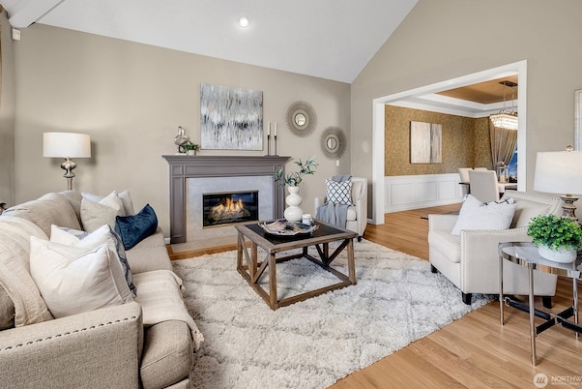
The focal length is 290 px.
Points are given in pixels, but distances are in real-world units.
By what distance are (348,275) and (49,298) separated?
2283mm

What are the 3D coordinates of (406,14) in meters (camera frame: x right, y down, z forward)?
(1.77, -2.73, 4.41)

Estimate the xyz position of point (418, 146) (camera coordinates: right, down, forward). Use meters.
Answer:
(2.96, -1.11, 6.75)

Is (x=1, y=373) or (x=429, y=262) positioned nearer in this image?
(x=1, y=373)

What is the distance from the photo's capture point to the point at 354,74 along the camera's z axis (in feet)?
17.6

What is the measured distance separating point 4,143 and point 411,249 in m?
4.68

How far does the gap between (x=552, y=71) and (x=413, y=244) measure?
2409mm

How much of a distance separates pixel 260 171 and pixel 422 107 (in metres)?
4.37

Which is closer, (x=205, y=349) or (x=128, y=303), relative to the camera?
(x=128, y=303)

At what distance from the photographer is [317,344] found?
5.95ft

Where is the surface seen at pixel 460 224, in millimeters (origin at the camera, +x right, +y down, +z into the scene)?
(1527, 273, 2615)

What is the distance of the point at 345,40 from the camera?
4.59 m

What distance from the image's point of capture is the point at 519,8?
10.3 feet

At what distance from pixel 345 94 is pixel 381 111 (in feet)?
2.72

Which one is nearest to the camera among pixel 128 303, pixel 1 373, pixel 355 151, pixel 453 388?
pixel 1 373

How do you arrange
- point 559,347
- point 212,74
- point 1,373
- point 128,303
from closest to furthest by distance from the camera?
point 1,373, point 128,303, point 559,347, point 212,74

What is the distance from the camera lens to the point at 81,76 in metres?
3.51

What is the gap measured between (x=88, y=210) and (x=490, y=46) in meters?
4.49

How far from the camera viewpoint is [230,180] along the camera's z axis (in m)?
4.48

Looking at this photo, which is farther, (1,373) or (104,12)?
(104,12)

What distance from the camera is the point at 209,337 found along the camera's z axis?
1.89m

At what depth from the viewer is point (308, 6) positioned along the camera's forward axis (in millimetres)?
3943

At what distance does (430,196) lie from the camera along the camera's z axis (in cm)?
715
